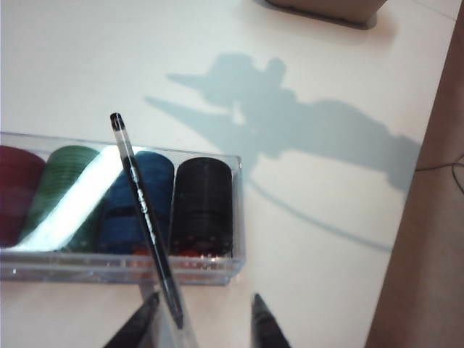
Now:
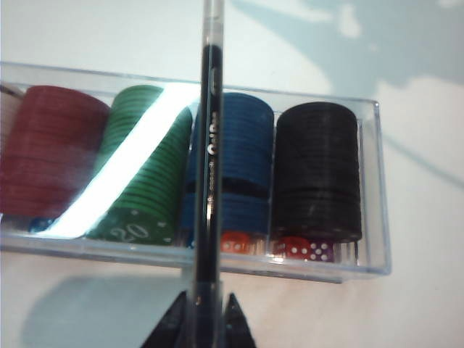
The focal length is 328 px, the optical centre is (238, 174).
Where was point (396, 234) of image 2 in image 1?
[264, 250]
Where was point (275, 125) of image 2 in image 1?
[175, 173]
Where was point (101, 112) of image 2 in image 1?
[39, 163]
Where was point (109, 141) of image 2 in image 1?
[46, 183]
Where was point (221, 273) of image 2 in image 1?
[133, 286]
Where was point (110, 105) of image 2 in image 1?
[46, 158]
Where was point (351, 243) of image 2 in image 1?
[228, 252]
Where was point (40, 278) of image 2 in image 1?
out of view
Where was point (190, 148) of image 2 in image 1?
[110, 189]
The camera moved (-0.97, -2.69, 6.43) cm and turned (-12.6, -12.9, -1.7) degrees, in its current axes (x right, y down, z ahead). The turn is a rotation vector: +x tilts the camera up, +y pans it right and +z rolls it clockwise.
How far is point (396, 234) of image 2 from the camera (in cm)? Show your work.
In image 1: (264, 250)
Lens distortion: small
Without the rotation = (264, 250) rotated by (12.6, 12.9, 1.7) degrees = (338, 180)
Shift in x = 338 - 396 = -58 px
Pixels from centre = 338 - 238 = 100 px
Depth = (focal length * move right - pixels from centre * move ahead) / shift = (328 * (-0.97) - 100 * 6.43) / (-58) = (-318.16 - 643) / (-58) = -961.16 / (-58) = 16.6 cm
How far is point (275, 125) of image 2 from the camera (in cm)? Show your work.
In image 1: (175, 173)
Lens distortion: small
Without the rotation = (175, 173) rotated by (12.6, 12.9, 1.7) degrees = (250, 99)
Shift in y = 99 - 125 = -26 px
Pixels from centre = 99 - 174 = -75 px
Depth = (focal length * move down - pixels from centre * move ahead) / shift = (328 * (-2.69) - (-75) * 6.43) / (-26) = (-882.32 - (-482.25)) / (-26) = -400.07 / (-26) = 15.4 cm
